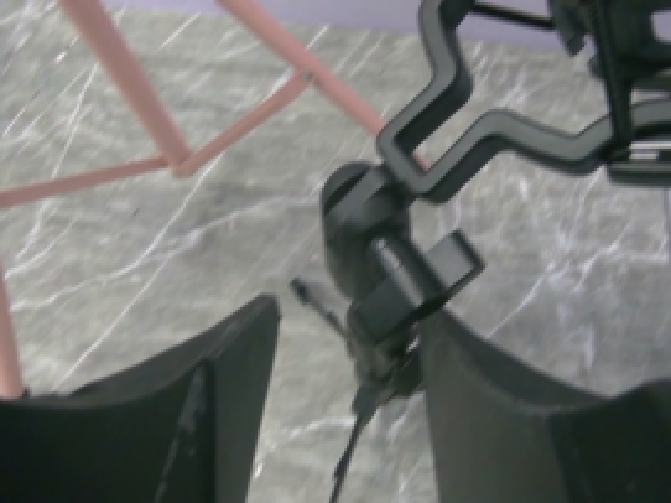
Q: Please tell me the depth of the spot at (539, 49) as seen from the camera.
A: 44.0 centimeters
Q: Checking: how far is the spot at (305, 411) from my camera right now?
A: 30.6 centimeters
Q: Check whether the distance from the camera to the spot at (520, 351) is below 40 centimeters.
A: yes
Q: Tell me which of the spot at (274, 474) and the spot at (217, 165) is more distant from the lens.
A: the spot at (217, 165)
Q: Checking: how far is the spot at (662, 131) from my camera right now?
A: 10.9 centimeters
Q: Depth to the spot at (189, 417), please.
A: 7.6 centimeters
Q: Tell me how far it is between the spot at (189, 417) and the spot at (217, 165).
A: 36.1 centimeters
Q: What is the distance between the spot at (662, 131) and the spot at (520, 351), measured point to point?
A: 22.7 centimeters
